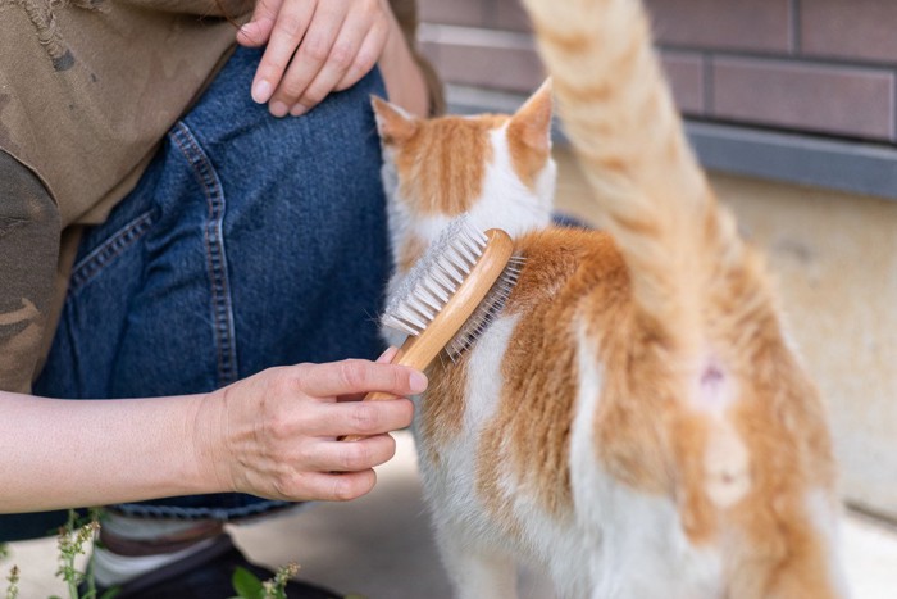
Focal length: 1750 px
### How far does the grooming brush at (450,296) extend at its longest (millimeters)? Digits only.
161

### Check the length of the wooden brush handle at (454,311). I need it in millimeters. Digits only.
157

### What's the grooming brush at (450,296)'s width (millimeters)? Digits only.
58

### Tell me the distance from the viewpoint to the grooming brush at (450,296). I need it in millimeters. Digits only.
1076

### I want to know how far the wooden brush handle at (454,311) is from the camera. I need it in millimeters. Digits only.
1064

